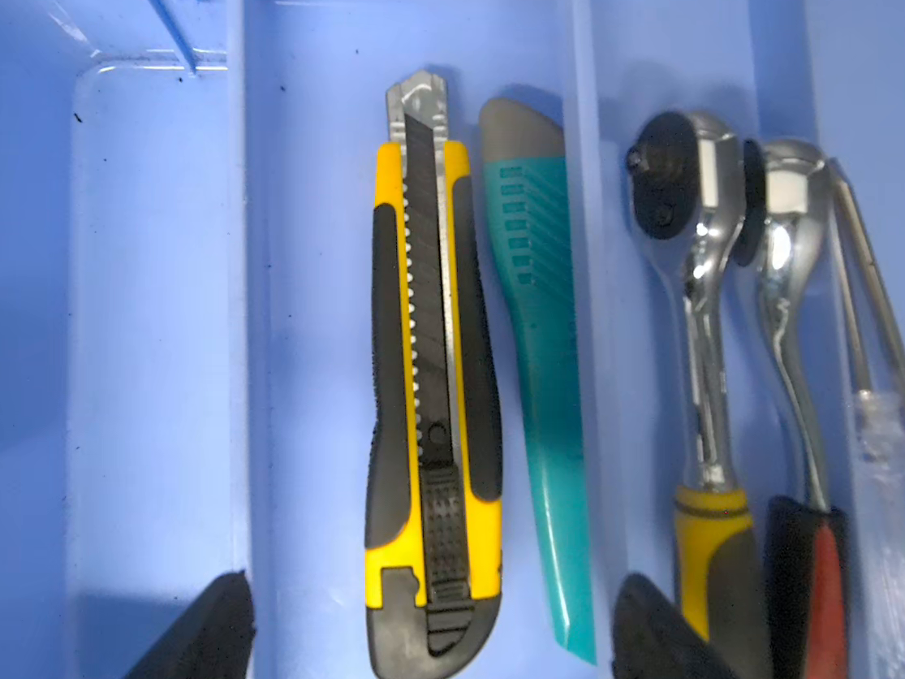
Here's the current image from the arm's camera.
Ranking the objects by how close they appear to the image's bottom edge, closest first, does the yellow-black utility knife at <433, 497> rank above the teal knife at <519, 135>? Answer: yes
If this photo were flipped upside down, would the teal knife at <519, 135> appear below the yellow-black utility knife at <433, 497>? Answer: yes
